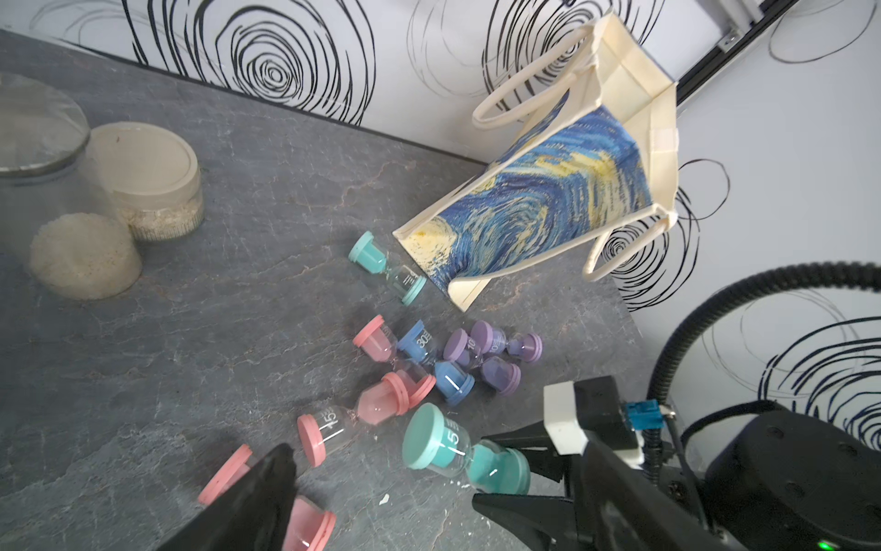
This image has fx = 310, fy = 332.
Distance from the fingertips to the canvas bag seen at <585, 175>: 32.2 centimeters.
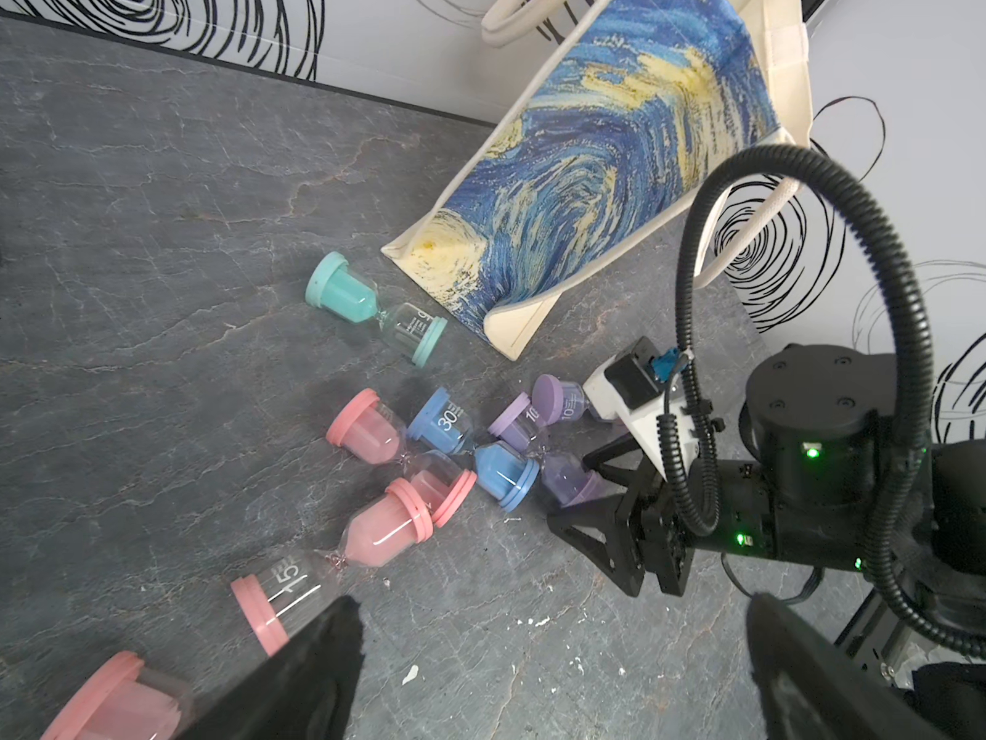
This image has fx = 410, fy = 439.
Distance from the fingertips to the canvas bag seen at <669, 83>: 27.5 centimeters.
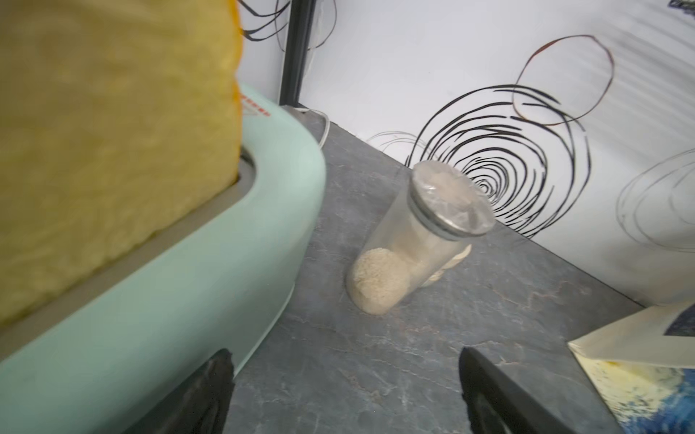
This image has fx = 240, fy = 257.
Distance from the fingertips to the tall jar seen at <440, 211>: 10.6 centimeters.
